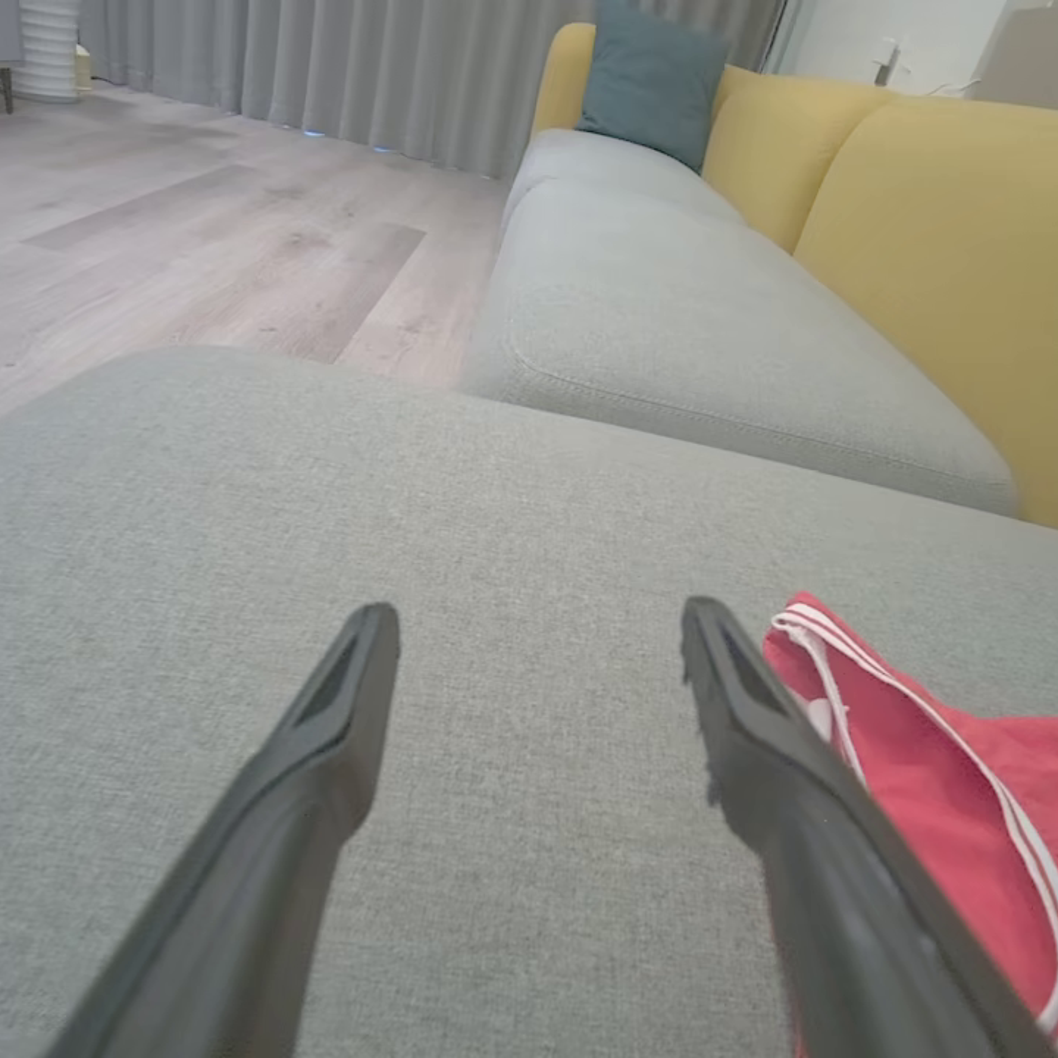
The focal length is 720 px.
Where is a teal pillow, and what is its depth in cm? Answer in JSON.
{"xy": [657, 63], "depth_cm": 240.7}
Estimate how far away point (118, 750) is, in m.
0.210
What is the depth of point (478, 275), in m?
2.026
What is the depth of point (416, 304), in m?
1.724
